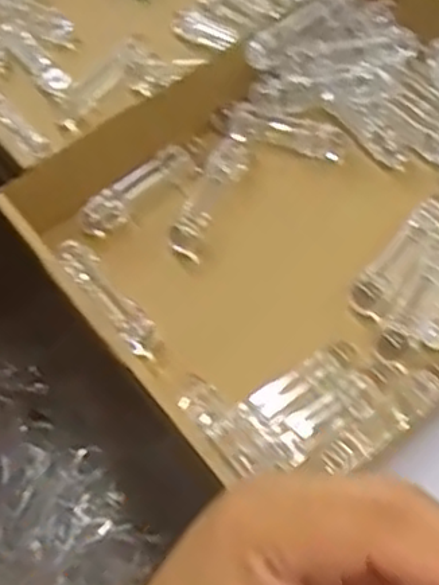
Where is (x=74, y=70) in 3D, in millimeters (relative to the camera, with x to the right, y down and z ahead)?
(-111, -171, 658)

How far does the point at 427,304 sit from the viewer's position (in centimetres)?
46.5

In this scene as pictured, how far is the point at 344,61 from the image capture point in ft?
1.800

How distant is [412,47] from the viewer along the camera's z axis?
1.827 feet

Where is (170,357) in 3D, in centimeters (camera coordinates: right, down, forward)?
(-3.0, 4.0, 51.3)

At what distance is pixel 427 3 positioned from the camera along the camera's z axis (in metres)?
0.599

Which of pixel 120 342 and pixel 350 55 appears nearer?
pixel 120 342

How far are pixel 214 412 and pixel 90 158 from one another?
0.206m

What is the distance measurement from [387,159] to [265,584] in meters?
0.381

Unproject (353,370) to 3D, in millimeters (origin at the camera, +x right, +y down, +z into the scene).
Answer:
(74, 43, 449)

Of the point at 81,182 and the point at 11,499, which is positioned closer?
the point at 81,182

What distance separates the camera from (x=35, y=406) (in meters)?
1.037

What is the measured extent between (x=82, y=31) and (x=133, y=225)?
0.224m

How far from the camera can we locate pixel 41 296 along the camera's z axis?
3.226 feet

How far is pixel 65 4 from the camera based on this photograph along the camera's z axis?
70.2cm

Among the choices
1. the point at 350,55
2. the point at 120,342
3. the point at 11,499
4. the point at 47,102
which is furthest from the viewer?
the point at 11,499

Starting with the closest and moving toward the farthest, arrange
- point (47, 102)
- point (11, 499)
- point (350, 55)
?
point (350, 55)
point (47, 102)
point (11, 499)

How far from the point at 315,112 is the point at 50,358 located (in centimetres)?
57.2

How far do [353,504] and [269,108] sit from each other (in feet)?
1.278

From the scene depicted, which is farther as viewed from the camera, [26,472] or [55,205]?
[26,472]

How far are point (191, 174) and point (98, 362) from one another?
52.9 cm

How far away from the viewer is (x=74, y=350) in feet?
3.371

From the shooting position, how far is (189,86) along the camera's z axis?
0.563 m
